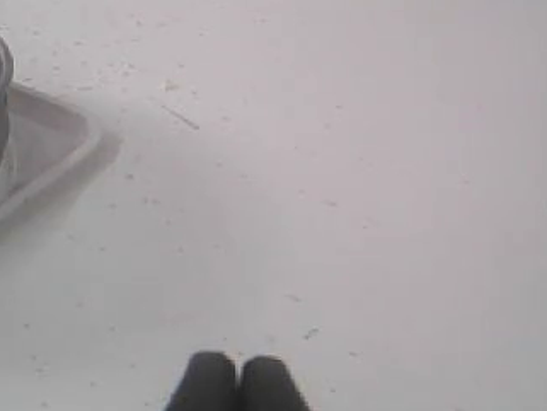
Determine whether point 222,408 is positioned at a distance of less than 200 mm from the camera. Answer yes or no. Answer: yes
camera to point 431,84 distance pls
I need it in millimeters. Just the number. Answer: 546
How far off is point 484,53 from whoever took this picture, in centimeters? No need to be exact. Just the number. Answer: 59
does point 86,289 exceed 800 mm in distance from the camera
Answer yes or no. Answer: no
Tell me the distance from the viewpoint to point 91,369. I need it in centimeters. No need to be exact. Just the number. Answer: 33
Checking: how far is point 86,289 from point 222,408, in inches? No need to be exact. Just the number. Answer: 11
